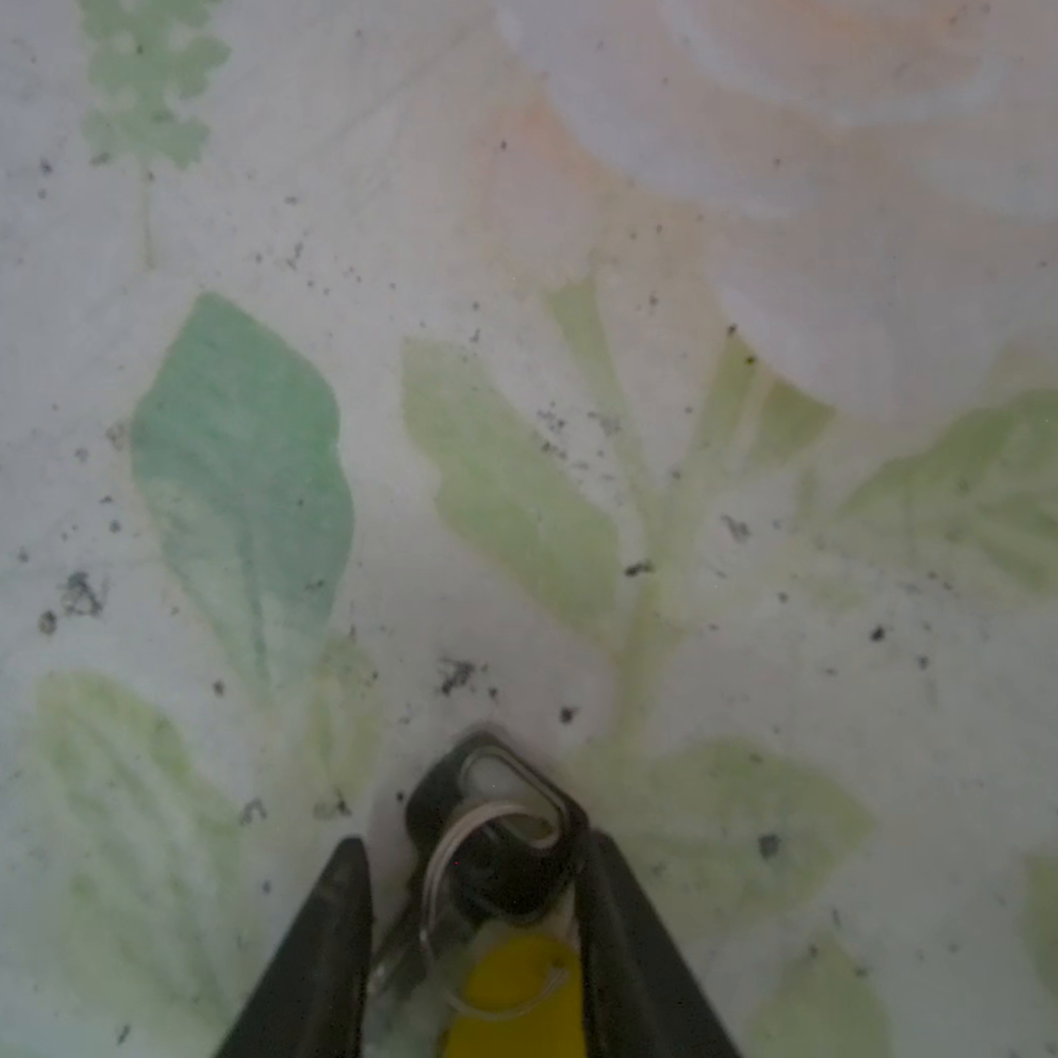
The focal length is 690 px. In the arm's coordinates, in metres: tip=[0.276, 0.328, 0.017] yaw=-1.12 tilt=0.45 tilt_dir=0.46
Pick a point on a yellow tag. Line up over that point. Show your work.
Yellow tag: pixel (509, 985)
Where the gripper would land: (465, 857)
Gap right in the picture ≈ 0.006 m
Gap up in the picture ≈ -0.017 m
Picture right, in the arm's axes = (cos(yaw), sin(yaw)) = (cos(-1.12), sin(-1.12)) = (0.436, -0.900)
Picture up, in the arm's axes = (-sin(yaw), cos(yaw)) = (0.900, 0.436)
Move = gap right × picture right + gap up × picture up = 0.006 × (0.436, -0.900) + (-0.017) × (0.900, 0.436) = (-0.013, -0.013) m
New position = tip + move = (0.276, 0.328) + (-0.013, -0.013) = (0.263, 0.315) m
Length of the move = √((-0.013)² + (-0.013)²) = 0.018 m
Already lined up (within 0.02 m)? 0.018 < 0.02, so yes
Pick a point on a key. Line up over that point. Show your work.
Key: pixel (499, 852)
Where the gripper would land: (465, 857)
Gap right in the picture ≈ 0.005 m
Gap up in the picture ≈ 0.001 m
Picture right, in the arm's axes = (cos(yaw), sin(yaw)) = (cos(-1.12), sin(-1.12)) = (0.436, -0.900)
Picture up, in the arm's axes = (-sin(yaw), cos(yaw)) = (0.900, 0.436)
Move = gap right × picture right + gap up × picture up = 0.005 × (0.436, -0.900) + 0.001 × (0.900, 0.436) = (0.003, -0.004) m
New position = tip + move = (0.276, 0.328) + (0.003, -0.004) = (0.279, 0.324) m
Length of the move = √(0.003² + (-0.004)²) = 0.005 m
Already lined up (within 0.02 m)? 0.005 < 0.02, so yes
